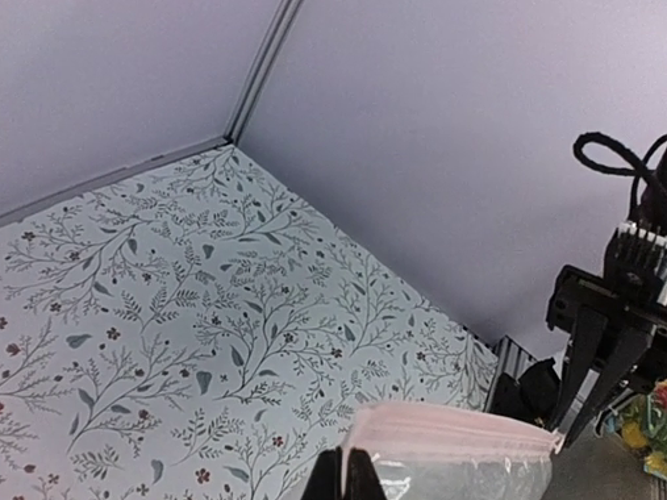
Point (574, 99) has a depth from the camera of 64.6 cm.
Point (205, 208) has a depth from the camera of 74.0 cm.
Point (212, 99) has a depth from the camera of 83.0 cm.
Point (522, 34) has a depth from the camera of 64.4 cm.
Point (242, 382) has a depth from the camera of 54.1 cm.
Point (167, 266) has a depth from the camera of 61.3 cm.
